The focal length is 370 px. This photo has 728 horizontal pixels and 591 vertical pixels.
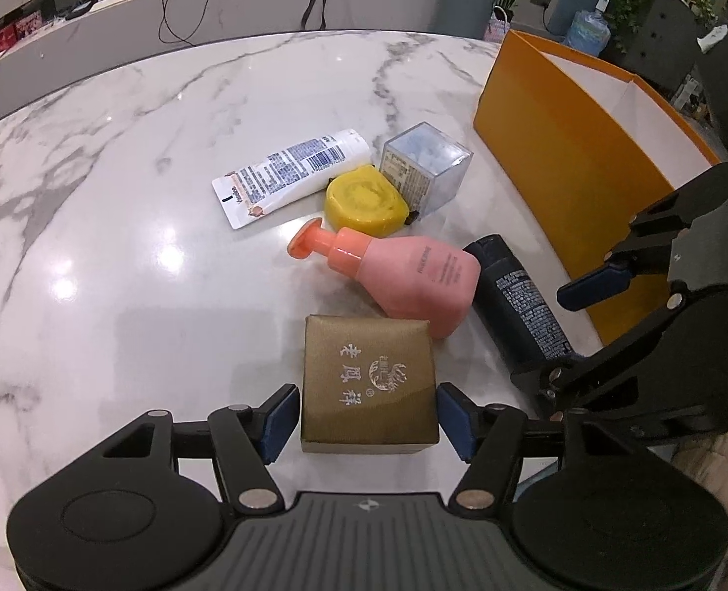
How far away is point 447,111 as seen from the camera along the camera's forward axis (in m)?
0.36

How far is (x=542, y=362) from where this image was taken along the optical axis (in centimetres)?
16.6

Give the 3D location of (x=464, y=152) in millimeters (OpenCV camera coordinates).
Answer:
(72, -103, 245)

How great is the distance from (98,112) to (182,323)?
1.041ft

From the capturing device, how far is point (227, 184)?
25.3 centimetres

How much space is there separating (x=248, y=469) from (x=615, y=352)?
0.13 m

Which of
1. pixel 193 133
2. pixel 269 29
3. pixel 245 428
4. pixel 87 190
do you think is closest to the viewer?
pixel 245 428

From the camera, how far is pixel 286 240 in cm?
24.2

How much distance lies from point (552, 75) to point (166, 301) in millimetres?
321

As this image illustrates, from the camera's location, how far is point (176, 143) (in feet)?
0.93

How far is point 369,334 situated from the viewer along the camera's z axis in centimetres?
15.2

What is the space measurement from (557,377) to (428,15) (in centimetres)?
195.0

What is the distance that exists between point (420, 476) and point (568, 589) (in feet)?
0.50

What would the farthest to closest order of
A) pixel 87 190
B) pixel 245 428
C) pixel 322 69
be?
pixel 322 69 > pixel 87 190 > pixel 245 428

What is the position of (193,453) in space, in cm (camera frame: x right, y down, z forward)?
(-4.7, 4.3, 8.8)

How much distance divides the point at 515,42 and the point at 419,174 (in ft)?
0.56

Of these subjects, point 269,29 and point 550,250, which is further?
point 269,29

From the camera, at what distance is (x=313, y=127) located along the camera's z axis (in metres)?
0.31

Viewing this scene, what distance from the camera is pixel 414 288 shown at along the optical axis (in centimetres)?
18.8

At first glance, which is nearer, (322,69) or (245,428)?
(245,428)

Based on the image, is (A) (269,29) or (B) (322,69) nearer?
(B) (322,69)

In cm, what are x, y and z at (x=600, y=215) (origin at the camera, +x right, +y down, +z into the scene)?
(16.8, -5.8, 22.0)

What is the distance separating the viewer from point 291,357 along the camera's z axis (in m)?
0.20
